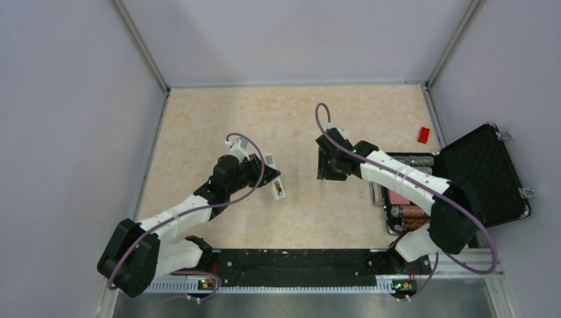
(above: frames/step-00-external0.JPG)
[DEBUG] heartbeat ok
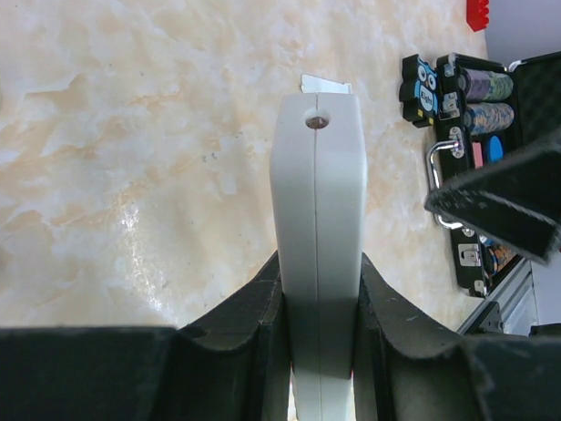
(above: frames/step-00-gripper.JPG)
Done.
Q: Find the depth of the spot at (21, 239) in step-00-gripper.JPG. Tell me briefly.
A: Around 187 mm.
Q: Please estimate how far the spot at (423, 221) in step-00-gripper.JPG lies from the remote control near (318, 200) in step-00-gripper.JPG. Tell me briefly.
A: approx 388 mm
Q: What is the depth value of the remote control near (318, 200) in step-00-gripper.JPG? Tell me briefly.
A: It's about 81 mm away.
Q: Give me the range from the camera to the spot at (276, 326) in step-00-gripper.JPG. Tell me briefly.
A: It's 88 mm away.
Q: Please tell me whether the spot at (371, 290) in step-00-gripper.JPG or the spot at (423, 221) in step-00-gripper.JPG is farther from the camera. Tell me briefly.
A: The spot at (423, 221) in step-00-gripper.JPG sits farther back.
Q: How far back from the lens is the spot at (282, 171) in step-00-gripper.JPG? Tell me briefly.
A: Roughly 79 mm.
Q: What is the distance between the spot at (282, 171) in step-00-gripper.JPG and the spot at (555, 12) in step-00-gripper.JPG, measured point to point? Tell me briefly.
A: I'd say 737 mm.
